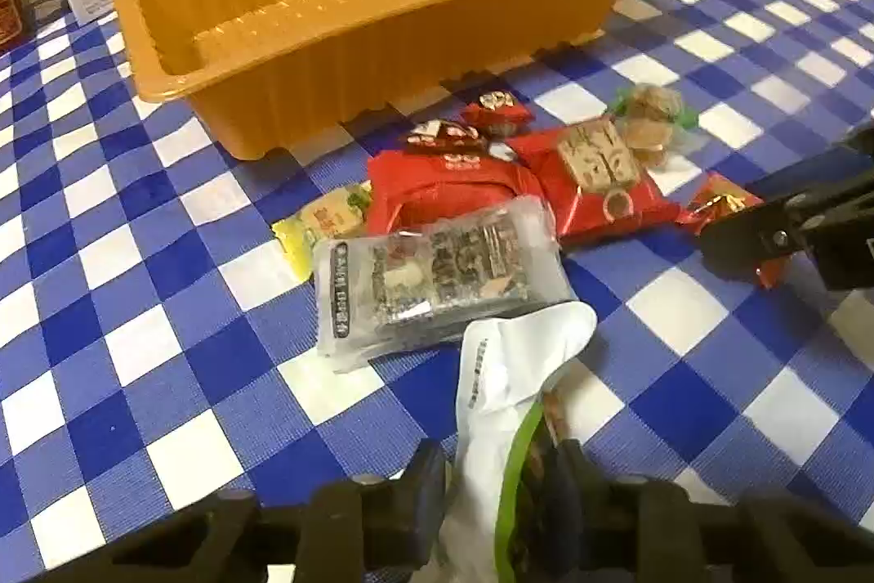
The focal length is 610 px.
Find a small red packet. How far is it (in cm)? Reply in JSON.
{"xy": [597, 187], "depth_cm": 21.7}
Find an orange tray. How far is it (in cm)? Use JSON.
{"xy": [288, 18], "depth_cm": 33.7}
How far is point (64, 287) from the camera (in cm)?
21.2
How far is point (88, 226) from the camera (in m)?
0.23
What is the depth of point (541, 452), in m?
0.14
